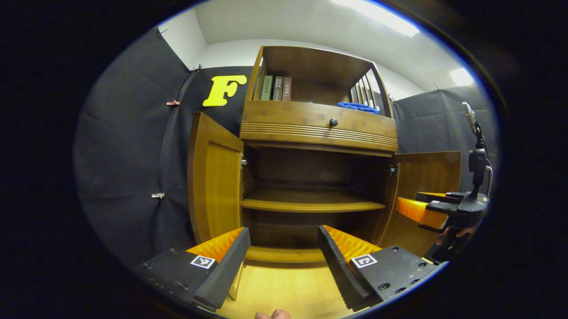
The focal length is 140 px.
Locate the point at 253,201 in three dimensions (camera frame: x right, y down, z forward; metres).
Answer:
(-0.106, 0.161, 0.473)

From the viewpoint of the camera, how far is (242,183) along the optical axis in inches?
17.97

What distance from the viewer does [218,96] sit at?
2.787 ft

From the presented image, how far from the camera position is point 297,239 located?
667mm

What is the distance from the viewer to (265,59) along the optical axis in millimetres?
589

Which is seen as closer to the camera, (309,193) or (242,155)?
(242,155)

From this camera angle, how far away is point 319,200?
0.534 metres

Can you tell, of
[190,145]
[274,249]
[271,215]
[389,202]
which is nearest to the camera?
[190,145]

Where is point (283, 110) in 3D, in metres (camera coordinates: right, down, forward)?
(0.000, -0.186, 0.430)

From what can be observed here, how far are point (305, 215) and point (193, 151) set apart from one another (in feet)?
2.639

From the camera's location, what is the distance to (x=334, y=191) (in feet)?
2.351

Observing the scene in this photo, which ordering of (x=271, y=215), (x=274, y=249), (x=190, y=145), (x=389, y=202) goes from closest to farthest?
(x=190, y=145)
(x=389, y=202)
(x=274, y=249)
(x=271, y=215)

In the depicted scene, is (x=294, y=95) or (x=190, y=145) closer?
(x=190, y=145)

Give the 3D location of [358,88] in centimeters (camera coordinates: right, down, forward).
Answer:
(49.9, -55.6, 73.7)

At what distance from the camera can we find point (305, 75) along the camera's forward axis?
2.520 ft

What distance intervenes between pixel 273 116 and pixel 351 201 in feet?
1.541

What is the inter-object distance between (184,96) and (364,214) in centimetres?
146.4

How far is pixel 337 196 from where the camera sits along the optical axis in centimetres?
61.2

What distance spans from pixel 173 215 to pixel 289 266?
2.922 ft

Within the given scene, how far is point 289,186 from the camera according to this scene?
0.765 meters

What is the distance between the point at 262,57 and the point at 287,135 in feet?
1.821

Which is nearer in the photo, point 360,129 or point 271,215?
point 360,129

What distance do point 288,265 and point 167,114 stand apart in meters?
1.262
